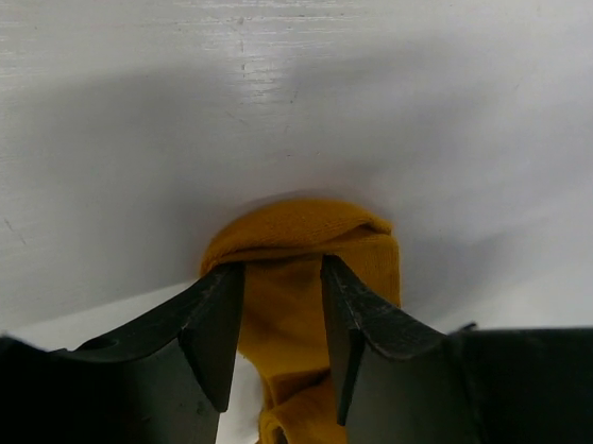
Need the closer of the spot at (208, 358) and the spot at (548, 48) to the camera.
the spot at (208, 358)
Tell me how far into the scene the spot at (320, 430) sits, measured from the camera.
approx. 19.8 centimeters
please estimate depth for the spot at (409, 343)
approx. 7.1 centimeters
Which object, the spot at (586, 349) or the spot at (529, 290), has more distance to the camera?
the spot at (529, 290)
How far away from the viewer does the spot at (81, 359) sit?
approx. 4.2 centimeters
